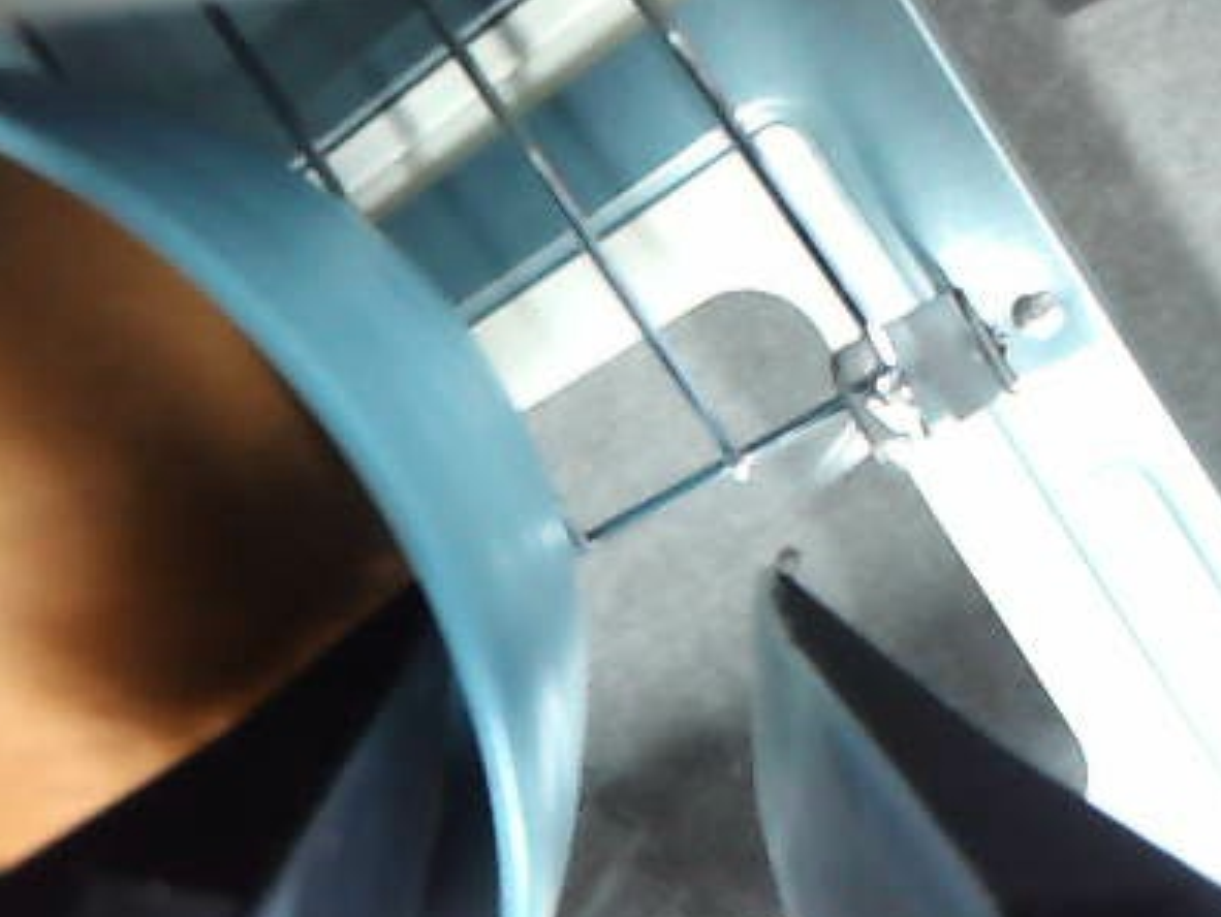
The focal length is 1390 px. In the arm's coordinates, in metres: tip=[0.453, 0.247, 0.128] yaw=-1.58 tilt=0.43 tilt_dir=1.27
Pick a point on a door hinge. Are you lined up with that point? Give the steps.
Door hinge: at (934, 357)
Where the gripper would land: (615, 605)
Error right in the image ≈ 0.017 m
Error up in the image ≈ 0.012 m
Image right, in the arm's axes = (cos(yaw), sin(yaw)) = (cos(-1.58), sin(-1.58)) = (-0.009, -1.000)
Image up, in the arm's axes = (-sin(yaw), cos(yaw)) = (1.000, -0.009)
Move = error right * image right + error up * image up = 0.017 * (-0.009, -1.000) + 0.012 * (1.000, -0.009) = (0.012, -0.017) m
New position = tip + move = (0.453, 0.247) + (0.012, -0.017) = (0.465, 0.230) m
Length of the move = sqrt(0.012^2 + (-0.017)^2) = 0.021 m
Lined up (within 0.02 m)? 0.021 >= 0.02, so no
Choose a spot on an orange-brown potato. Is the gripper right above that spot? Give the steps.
Orange-brown potato: at (7, 497)
Where the gripper would land: (615, 605)
Error right in the image ≈ -0.039 m
Error up in the image ≈ 0.017 m
Image right, in the arm's axes = (cos(yaw), sin(yaw)) = (cos(-1.58), sin(-1.58)) = (-0.009, -1.000)
Image up, in the arm's axes = (-sin(yaw), cos(yaw)) = (1.000, -0.009)
Move = error right * image right + error up * image up = -0.039 * (-0.009, -1.000) + 0.017 * (1.000, -0.009) = (0.017, 0.039) m
New position = tip + move = (0.453, 0.247) + (0.017, 0.039) = (0.470, 0.286) m
Length of the move = sqrt(0.017^2 + 0.039^2) = 0.043 m
Lined up (within 0.02 m)? 0.043 >= 0.02, so no
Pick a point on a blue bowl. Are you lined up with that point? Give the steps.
Blue bowl: at (441, 497)
Where the gripper would land: (615, 605)
Error right in the image ≈ -0.003 m
Error up in the image ≈ 0.021 m
Image right, in the arm's axes = (cos(yaw), sin(yaw)) = (cos(-1.58), sin(-1.58)) = (-0.009, -1.000)
Image up, in the arm's axes = (-sin(yaw), cos(yaw)) = (1.000, -0.009)
Move = error right * image right + error up * image up = -0.003 * (-0.009, -1.000) + 0.021 * (1.000, -0.009) = (0.021, 0.003) m
New position = tip + move = (0.453, 0.247) + (0.021, 0.003) = (0.474, 0.250) m
Length of the move = sqrt(0.021^2 + 0.003^2) = 0.021 m
Lined up (within 0.02 m)? 0.021 >= 0.02, so no
